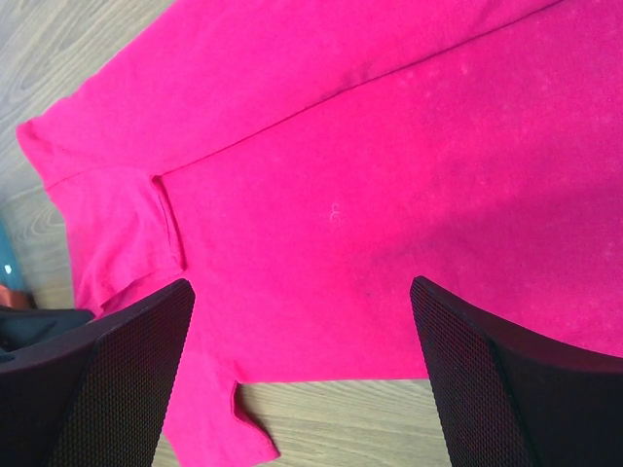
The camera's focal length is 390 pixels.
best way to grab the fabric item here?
Pinch a raised fold or edge
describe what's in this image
A bright pink garment or cloth lies spread out with some folds on a wood-grain surface, with two dark gripper fingers in the foreground and part of a few other objects at the left edge.
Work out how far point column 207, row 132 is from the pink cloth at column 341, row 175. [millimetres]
126
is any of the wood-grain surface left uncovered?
Yes, parts of it are visible around the edges.
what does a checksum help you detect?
Corrupted or altered data
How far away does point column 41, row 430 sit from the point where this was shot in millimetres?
69
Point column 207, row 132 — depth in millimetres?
314
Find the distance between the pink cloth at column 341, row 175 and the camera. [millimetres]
261
